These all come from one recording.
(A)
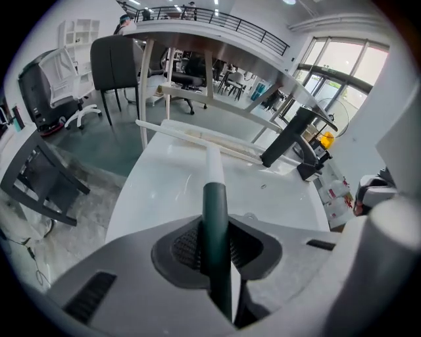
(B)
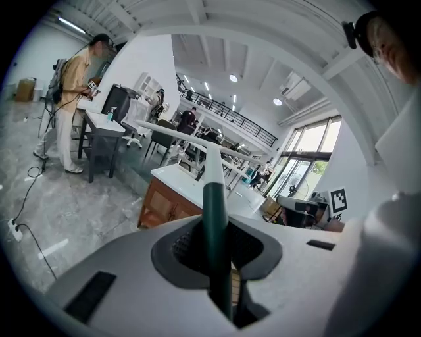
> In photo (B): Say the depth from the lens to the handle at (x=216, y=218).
7.7 centimetres.
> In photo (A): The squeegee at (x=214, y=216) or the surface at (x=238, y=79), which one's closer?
The squeegee at (x=214, y=216).
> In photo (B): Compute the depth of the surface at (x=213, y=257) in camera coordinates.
6.7 centimetres.
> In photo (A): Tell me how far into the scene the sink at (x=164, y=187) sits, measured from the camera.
15.0 centimetres.
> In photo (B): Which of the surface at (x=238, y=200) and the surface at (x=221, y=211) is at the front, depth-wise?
The surface at (x=221, y=211).
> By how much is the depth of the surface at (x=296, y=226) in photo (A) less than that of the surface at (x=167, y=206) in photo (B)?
53.9 centimetres.
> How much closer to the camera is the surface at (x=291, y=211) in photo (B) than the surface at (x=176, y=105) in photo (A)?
110.4 centimetres.
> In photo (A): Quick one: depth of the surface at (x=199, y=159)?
20.2 centimetres.
